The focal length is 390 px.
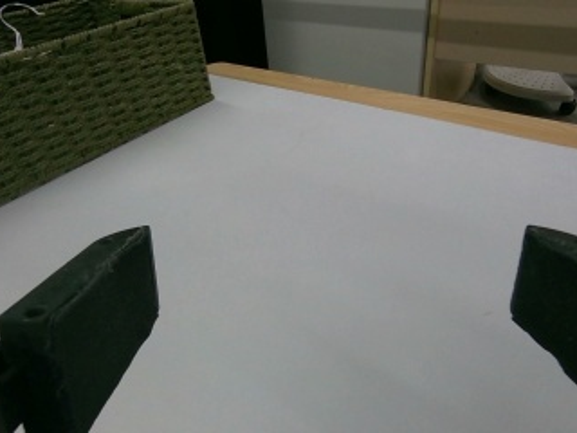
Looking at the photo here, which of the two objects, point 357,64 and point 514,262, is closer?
point 514,262

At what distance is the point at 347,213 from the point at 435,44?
1318 millimetres

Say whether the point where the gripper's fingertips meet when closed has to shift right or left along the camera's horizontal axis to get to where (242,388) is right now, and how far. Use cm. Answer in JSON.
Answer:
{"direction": "left", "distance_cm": 3.6}

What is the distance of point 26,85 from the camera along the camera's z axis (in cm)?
36.3

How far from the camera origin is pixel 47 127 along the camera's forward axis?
0.39m

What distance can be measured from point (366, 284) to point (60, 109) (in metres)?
0.34

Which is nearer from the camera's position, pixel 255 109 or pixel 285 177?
pixel 285 177

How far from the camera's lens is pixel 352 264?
26.7cm

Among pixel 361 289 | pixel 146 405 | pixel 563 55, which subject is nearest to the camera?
pixel 146 405

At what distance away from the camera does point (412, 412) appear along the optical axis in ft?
0.61

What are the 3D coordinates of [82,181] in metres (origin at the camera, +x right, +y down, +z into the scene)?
(-0.208, -0.036, 0.400)

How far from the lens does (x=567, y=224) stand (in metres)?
0.27

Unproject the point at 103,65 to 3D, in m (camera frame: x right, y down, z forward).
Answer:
(-0.191, -0.156, 0.408)

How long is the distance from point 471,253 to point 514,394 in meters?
0.10

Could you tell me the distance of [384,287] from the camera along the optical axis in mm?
248

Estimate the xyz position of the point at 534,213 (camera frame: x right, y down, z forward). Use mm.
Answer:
(183, -2, 285)

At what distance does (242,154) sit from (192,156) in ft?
0.18

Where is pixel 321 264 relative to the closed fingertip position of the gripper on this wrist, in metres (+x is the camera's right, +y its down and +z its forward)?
(0.011, 0.027, 0.159)

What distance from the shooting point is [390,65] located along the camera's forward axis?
1482 mm

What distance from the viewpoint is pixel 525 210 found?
11.39 inches

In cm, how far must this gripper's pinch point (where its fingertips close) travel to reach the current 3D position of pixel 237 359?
13.7

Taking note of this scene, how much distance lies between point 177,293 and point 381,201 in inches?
6.75

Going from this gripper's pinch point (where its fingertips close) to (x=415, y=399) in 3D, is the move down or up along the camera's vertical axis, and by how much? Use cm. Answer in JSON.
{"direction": "down", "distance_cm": 8.4}

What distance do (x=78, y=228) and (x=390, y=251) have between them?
25.9 cm

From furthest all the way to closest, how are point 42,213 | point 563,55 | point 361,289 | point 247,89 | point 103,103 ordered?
point 563,55 > point 247,89 > point 103,103 > point 42,213 > point 361,289

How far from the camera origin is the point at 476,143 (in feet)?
1.22

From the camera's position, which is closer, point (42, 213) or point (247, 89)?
point (42, 213)
